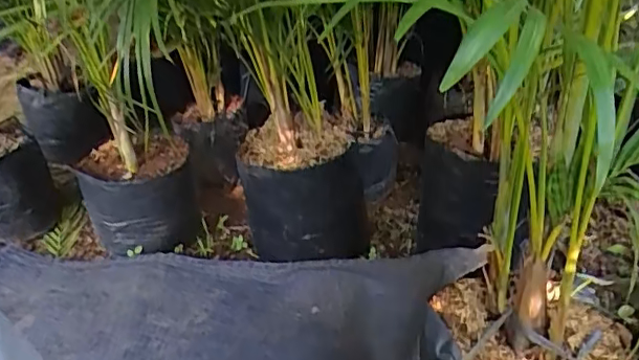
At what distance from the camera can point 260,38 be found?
82.8 centimetres

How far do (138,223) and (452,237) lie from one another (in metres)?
0.600

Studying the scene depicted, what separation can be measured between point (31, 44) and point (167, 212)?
2.084ft

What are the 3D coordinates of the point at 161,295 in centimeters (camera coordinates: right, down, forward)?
(-23.9, 17.6, 88.3)

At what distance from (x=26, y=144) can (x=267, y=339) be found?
2.472 ft

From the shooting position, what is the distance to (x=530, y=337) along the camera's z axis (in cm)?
49.2

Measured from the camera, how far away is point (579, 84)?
39.5 centimetres

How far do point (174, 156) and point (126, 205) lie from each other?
131 millimetres

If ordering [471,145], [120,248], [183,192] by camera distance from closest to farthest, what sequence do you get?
[471,145], [120,248], [183,192]

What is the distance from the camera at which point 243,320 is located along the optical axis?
2.629 feet

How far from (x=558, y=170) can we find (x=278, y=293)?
52.3 cm

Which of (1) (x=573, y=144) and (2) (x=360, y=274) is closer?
(1) (x=573, y=144)

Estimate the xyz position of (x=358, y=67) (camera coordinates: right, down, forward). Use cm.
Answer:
(8.8, -25.3, 131.0)

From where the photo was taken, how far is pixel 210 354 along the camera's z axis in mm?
738

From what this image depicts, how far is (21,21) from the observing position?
1373 millimetres

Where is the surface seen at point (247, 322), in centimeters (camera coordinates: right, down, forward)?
(-9.8, 19.6, 79.8)

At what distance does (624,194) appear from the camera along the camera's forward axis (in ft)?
1.319

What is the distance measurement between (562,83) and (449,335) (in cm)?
23.4

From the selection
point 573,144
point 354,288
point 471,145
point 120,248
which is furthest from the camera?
point 120,248

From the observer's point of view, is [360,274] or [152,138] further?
[152,138]

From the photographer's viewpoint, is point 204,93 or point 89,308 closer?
point 89,308

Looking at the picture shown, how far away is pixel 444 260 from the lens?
0.708 meters

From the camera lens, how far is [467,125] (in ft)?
2.628
